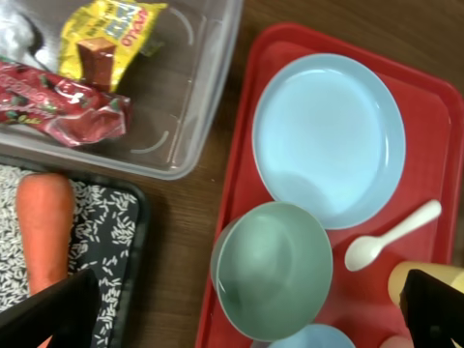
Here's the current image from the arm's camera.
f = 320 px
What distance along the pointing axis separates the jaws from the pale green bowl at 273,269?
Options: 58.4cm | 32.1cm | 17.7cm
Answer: 17.7cm
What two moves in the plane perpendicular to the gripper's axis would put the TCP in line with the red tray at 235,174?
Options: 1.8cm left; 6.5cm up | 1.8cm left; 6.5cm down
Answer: 1.8cm left; 6.5cm down
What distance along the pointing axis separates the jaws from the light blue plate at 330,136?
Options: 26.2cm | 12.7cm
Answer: 26.2cm
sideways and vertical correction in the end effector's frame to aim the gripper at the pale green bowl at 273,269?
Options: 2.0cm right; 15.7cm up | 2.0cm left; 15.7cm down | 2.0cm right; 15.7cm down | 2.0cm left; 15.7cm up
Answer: 2.0cm right; 15.7cm down
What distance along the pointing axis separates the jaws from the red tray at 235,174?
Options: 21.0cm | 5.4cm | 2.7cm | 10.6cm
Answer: 21.0cm
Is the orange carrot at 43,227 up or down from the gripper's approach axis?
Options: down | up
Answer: down
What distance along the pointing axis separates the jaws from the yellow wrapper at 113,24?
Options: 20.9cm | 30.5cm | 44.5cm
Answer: 20.9cm
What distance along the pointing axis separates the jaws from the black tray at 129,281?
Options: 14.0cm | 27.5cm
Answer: 14.0cm
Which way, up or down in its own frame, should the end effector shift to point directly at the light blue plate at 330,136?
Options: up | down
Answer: down
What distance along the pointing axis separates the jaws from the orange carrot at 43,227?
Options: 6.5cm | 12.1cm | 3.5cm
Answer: 12.1cm
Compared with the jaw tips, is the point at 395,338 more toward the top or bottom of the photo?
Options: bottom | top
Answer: bottom
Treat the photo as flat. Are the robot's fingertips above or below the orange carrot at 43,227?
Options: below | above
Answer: below
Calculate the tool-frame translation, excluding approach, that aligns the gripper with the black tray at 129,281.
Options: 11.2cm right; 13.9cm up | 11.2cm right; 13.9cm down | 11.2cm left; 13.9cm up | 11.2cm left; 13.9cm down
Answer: 11.2cm left; 13.9cm down
